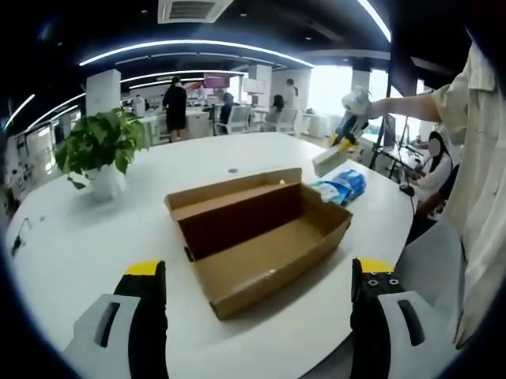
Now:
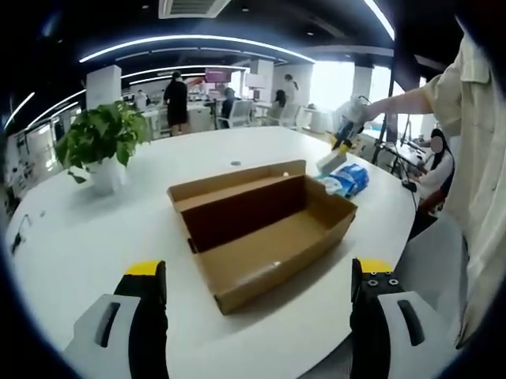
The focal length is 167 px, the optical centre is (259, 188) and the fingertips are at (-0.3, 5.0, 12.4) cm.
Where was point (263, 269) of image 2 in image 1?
[258, 276]
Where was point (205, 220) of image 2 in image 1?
[202, 229]
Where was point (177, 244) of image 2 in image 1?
[174, 252]
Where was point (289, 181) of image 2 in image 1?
[285, 189]
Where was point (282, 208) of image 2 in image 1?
[278, 216]
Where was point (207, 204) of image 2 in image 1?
[204, 212]
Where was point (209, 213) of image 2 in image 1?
[206, 222]
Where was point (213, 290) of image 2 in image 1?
[209, 298]
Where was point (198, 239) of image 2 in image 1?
[194, 248]
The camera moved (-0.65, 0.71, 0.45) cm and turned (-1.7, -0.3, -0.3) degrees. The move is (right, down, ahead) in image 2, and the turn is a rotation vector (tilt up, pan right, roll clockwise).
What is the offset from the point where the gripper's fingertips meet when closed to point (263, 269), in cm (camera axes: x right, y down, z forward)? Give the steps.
Match in image 1: (258, 276)
Lens distortion: small
Without the rotation = (258, 276) rotated by (1.7, 0.3, 0.3) degrees = (258, 270)
Shift in x = 258 - 263 = -5 px, too small to triangulate
Depth: about 26.2 cm
Right of the camera: about 0.7 cm
Down from the camera: about 13.8 cm
From the fingertips = (right, down, depth) - fingertips = (0.7, 13.8, 26.2) - (-0.3, 5.0, 12.4) = (1.0, 8.8, 13.8) cm
Between the fingers? no
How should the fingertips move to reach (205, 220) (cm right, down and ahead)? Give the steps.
Match in image 1: (202, 229)
Lens distortion: small
Without the rotation = (202, 229) rotated by (1.7, 0.3, 0.3) degrees = (203, 223)
Shift in y = 223 - 220 = 3 px, too small to triangulate
Depth: about 27.8 cm
Right of the camera: about -9.3 cm
Down from the camera: about 5.7 cm
From the fingertips = (right, down, depth) - fingertips = (-9.3, 5.7, 27.8) - (-0.3, 5.0, 12.4) = (-9.0, 0.7, 15.4) cm
Between the fingers? no
